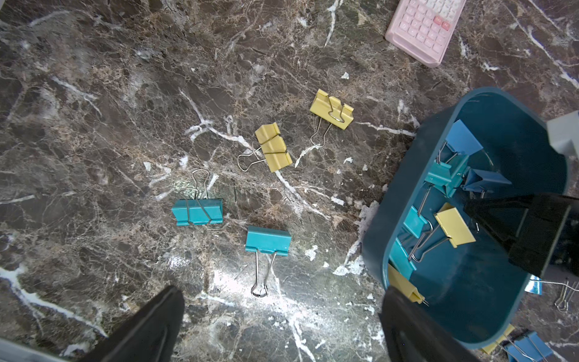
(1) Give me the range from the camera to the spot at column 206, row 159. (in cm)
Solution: Maybe 23.8cm.
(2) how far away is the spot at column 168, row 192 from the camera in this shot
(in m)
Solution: Its depth is about 0.231m.
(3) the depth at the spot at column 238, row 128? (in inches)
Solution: Somewhere near 9.6in.
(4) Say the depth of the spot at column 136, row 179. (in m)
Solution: 0.225m from the camera.
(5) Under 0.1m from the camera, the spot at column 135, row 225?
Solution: no
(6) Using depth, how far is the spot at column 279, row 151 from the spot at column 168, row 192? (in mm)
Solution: I get 134mm.
